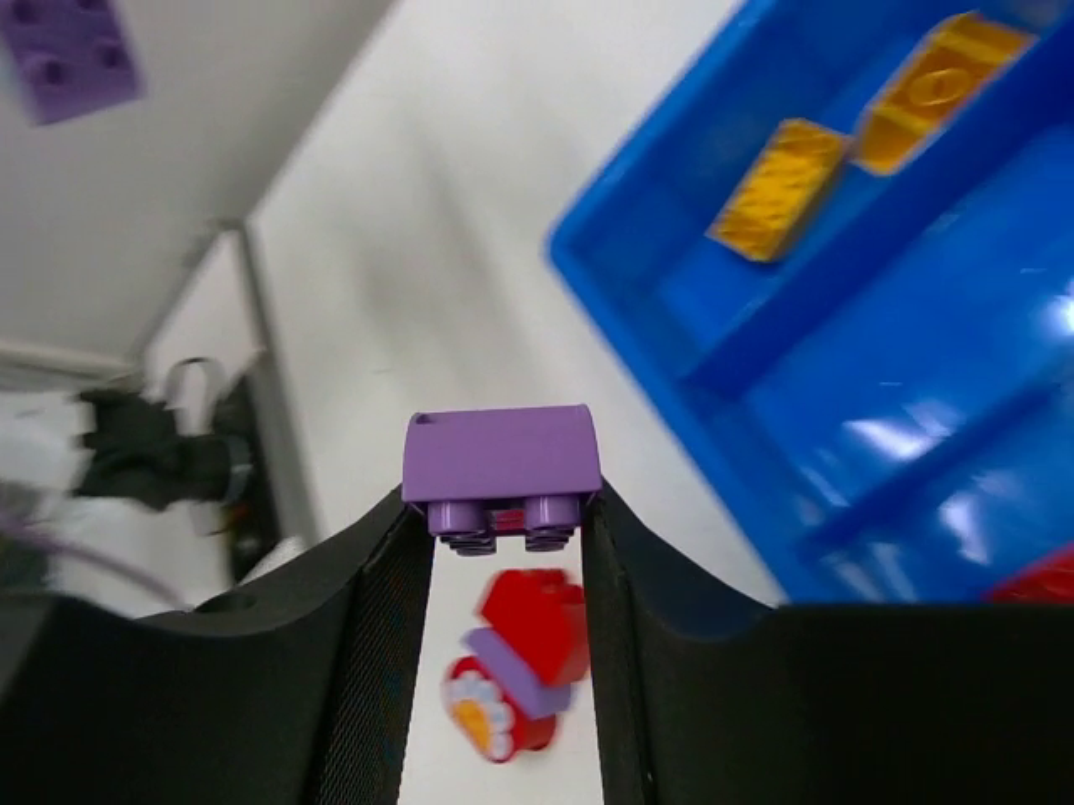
Input: If the camera rolled a half turn around its lens axis, which side of the image would the blue tray located at (866, 393) be on, right or left?
A. left
B. right
Output: A
Input: To remove the yellow lego located at (774, 202) from the shot by discarding one half, right or left, which half goes?
A. left
B. right
Output: B
